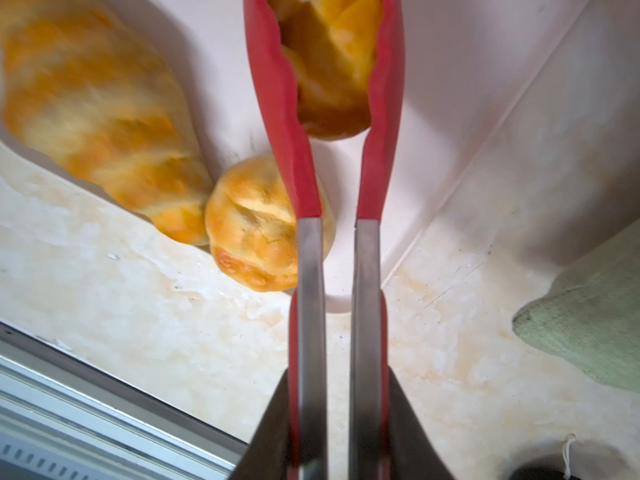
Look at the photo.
> Estimate depth: the surface at (109, 93). Report lengths in m.
about 0.127 metres
> If I'm looking through this camera, how far away is the surface at (59, 326), in m?
about 0.233 metres
> Estimate how far from the lens the surface at (162, 358) is. Report lengths in m.
about 0.243 metres
> Determine whether the surface at (459, 230) is positioned at a distance of less than 0.1 metres from the camera.
no
> Estimate how far the surface at (459, 230) lies from the surface at (27, 398) in the physical scene. Report lengths in m.
about 0.400 metres
> Need depth of the surface at (27, 398) from the camera. Report lengths in m.
about 0.263 metres
> Estimate, in the real 3D scene, the distance from the surface at (143, 212) to the surface at (461, 67). Report lengths in m.
about 0.199 metres
> the depth at the surface at (461, 67), in m?
about 0.153 metres
